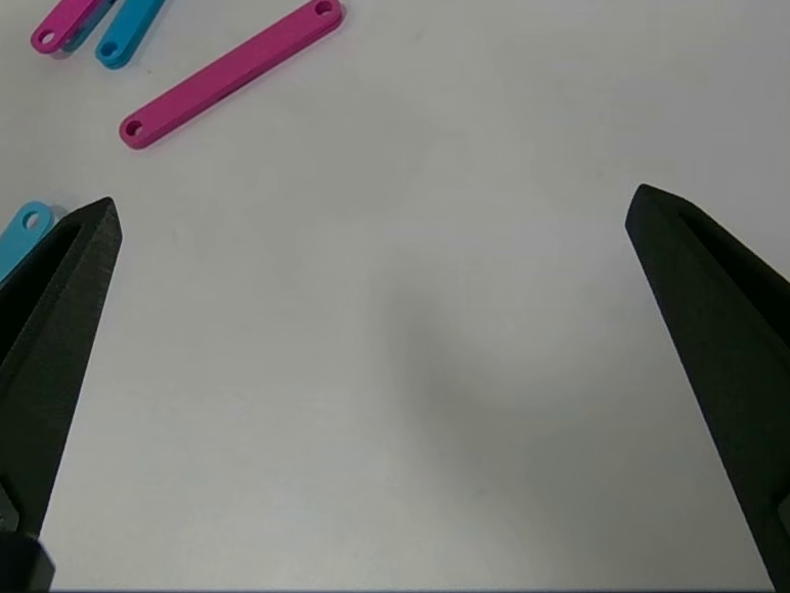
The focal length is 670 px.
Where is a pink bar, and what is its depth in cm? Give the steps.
Position in the image: (302, 28)
Opposite edges: (124, 140), (339, 4)
Apparent size = √((339 − 124)² + (140 − 4)²) = 254 px
True size ≈ 12.7 cm
Distance from the camera = focal length × true size ÷ apparent size = 670 × 12.7 ÷ 254 = 33.5 cm
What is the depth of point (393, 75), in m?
0.32
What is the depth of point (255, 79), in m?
0.34
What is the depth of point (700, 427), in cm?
23.3
